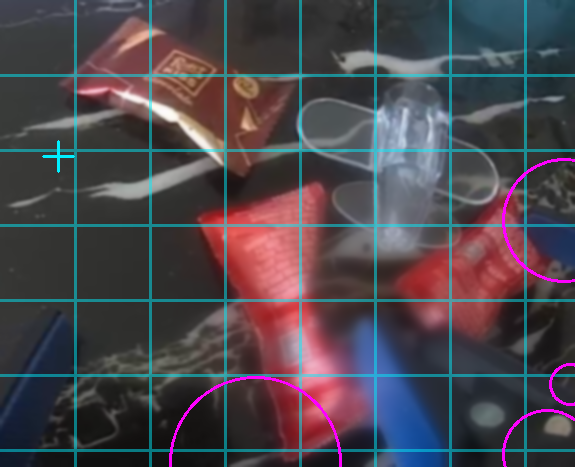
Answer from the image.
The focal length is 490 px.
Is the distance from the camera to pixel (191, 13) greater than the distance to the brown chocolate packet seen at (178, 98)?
Yes.
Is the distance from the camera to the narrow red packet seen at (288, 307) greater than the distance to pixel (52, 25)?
No.
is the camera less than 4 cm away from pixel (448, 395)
No.
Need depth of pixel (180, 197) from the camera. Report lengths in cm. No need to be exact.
14 cm.
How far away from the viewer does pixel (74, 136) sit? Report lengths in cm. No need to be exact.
14 cm.
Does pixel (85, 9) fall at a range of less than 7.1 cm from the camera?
No.
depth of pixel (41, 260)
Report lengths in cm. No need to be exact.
13 cm.
